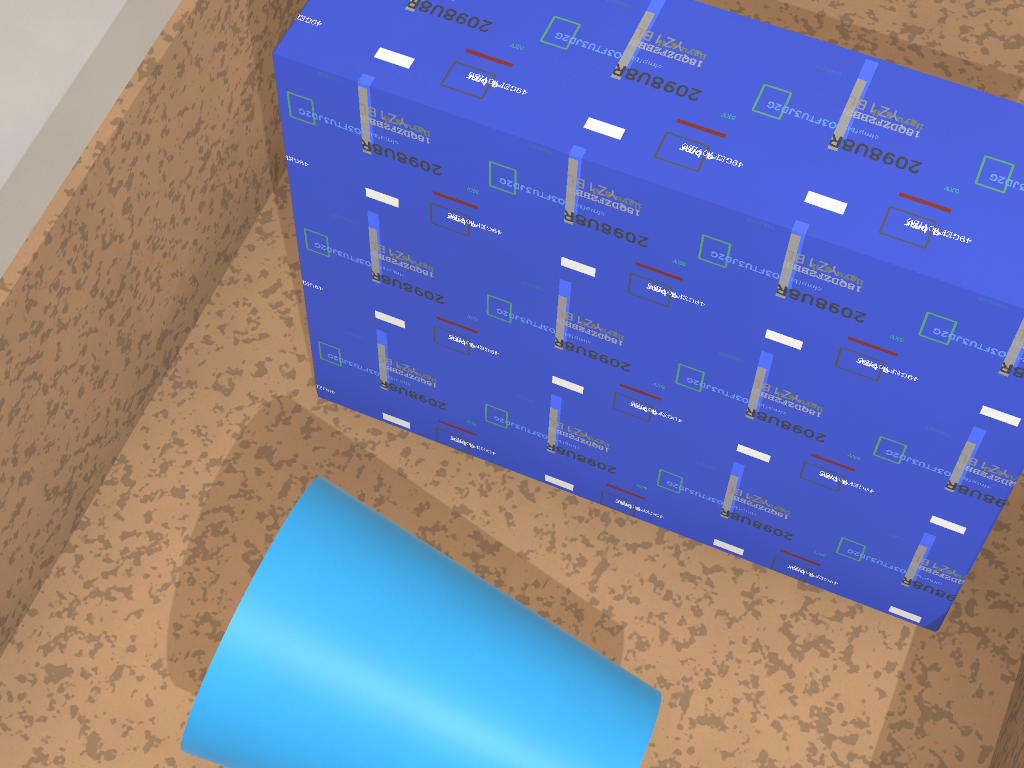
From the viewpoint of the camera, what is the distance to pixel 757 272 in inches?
17.09

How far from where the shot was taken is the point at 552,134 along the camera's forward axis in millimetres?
431

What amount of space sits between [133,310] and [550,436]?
0.446ft

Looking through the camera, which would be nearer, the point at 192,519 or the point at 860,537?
the point at 860,537

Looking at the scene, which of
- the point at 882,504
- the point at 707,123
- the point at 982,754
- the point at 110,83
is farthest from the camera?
the point at 110,83

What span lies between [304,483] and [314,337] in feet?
0.17

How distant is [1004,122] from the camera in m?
0.44

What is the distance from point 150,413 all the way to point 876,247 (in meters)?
0.27

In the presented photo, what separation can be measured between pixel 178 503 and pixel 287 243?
0.10 m

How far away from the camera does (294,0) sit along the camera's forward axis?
582mm

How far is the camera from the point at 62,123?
0.64 meters

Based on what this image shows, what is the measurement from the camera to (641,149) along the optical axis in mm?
429

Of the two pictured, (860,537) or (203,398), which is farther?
(203,398)

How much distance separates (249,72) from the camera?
0.57 metres

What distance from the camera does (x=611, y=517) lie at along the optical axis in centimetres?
56.3

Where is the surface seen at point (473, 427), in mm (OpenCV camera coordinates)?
(-12, 14, 553)

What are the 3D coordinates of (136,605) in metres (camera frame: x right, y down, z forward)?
(-0.118, 0.070, 0.552)

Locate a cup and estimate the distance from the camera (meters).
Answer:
(402, 663), 0.444 meters
